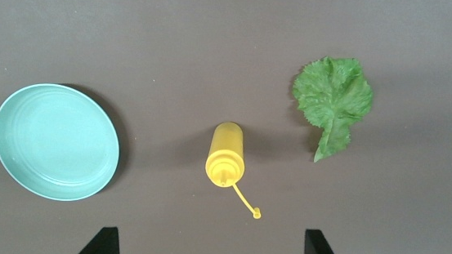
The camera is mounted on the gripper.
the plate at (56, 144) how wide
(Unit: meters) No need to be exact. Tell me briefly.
Approximately 0.20 m.

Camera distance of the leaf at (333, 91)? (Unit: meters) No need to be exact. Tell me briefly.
Roughly 0.48 m from the viewpoint.

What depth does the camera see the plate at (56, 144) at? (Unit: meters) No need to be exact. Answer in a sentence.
It's 0.52 m away.

